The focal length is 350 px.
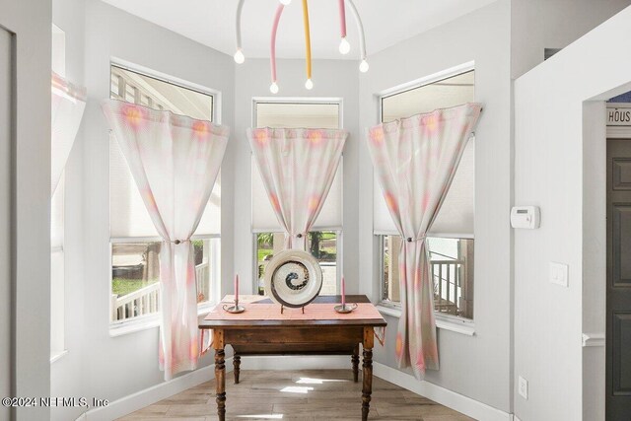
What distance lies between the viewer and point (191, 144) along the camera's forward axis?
2834mm

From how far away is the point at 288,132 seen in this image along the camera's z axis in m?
3.14

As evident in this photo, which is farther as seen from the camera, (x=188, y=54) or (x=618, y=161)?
(x=188, y=54)

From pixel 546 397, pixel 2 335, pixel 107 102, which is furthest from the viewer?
pixel 107 102

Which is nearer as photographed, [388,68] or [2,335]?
[2,335]

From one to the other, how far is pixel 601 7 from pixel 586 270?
1817mm

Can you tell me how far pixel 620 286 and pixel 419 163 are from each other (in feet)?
4.80

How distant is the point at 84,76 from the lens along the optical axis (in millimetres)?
2395

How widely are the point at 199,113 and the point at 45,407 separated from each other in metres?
2.65

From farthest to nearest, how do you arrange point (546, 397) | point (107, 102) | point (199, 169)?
point (199, 169) → point (107, 102) → point (546, 397)

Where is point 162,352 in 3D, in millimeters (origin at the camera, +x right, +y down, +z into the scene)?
(-1189, 1101, 2689)

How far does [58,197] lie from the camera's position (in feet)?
7.33

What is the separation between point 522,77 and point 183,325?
9.95ft

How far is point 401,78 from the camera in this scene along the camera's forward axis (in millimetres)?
3016

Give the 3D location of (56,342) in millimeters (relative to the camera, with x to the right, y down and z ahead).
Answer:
(-1653, 844, 2215)

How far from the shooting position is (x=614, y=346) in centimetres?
205

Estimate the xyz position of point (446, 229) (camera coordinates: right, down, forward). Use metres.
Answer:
(1.05, 0.15, 2.79)

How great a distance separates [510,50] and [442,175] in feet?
3.11

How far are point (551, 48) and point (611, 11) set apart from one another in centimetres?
44

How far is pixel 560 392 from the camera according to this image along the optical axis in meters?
1.94

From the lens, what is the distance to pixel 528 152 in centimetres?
222

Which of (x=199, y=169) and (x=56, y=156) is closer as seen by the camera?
(x=56, y=156)

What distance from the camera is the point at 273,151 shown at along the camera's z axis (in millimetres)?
3113
